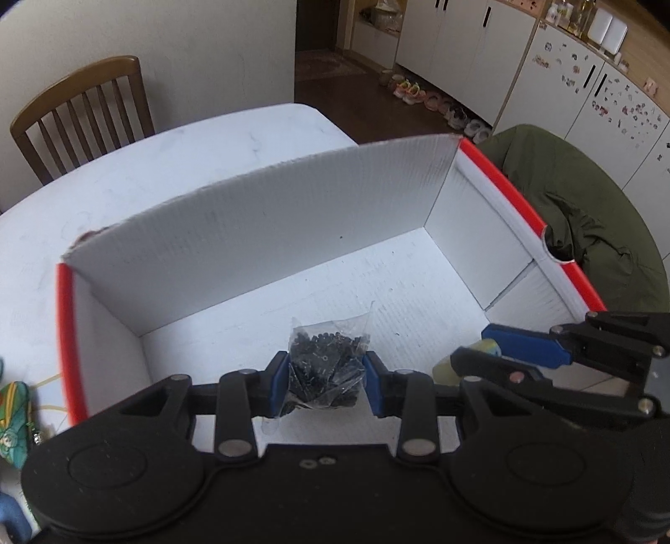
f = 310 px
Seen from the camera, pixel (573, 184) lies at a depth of 41cm.
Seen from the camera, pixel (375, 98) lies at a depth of 189cm.
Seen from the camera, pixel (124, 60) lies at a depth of 54cm.
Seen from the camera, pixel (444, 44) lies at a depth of 147cm.
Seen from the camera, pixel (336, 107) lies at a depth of 178cm.
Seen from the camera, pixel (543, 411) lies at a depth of 6cm.
